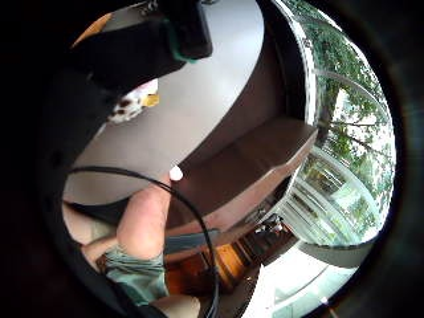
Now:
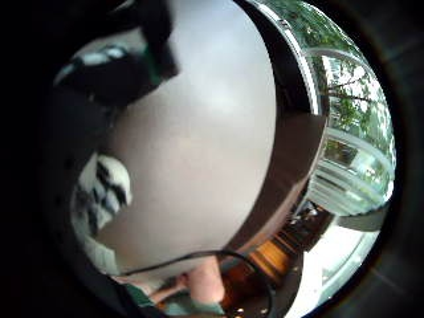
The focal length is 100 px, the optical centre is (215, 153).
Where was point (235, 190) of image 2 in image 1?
[225, 63]
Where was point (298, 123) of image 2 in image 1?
[289, 124]
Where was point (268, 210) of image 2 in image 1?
[241, 183]
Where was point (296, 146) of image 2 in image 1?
[281, 138]
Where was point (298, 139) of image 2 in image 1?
[285, 134]
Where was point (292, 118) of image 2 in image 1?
[284, 119]
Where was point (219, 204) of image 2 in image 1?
[210, 64]
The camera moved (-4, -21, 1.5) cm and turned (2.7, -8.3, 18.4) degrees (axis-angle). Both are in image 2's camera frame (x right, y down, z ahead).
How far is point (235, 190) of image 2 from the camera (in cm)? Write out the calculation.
In image 1: (225, 63)
Lens distortion: too large to triangulate
Depth: about 13.3 cm
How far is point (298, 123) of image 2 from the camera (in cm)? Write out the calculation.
In image 1: (289, 124)
Lens distortion: too large to triangulate
Depth: about 68.6 cm
